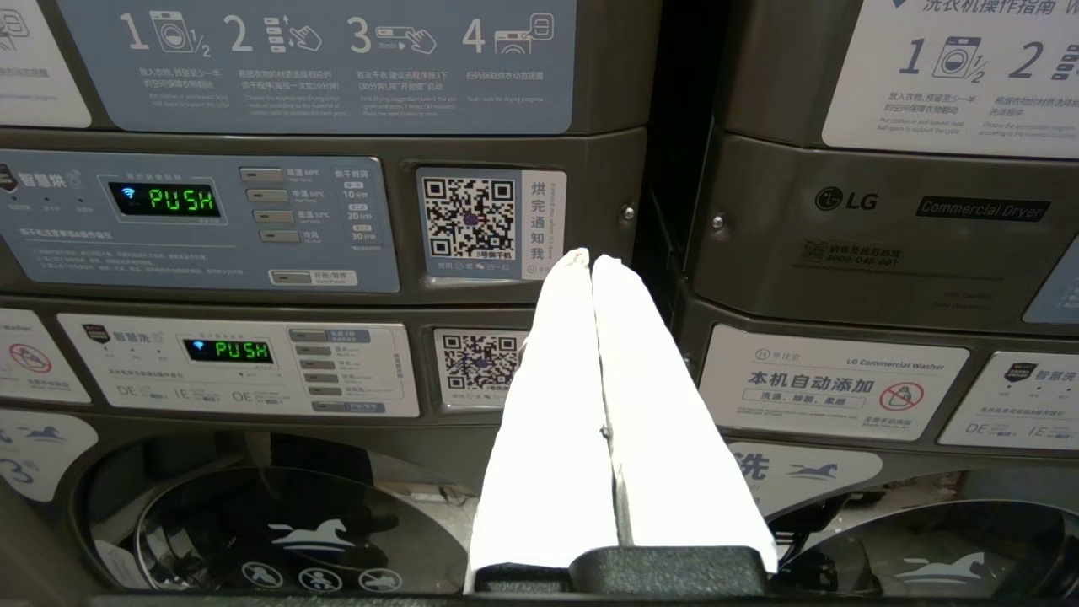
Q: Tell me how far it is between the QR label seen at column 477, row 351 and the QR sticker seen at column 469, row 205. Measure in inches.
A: 5.2 in
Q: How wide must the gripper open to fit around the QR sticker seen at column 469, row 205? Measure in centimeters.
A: I'd say 6.2 cm.
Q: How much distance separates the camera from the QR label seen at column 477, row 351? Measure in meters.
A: About 0.458 m.
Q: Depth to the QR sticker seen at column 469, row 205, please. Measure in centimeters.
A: 37.9 cm, roughly.
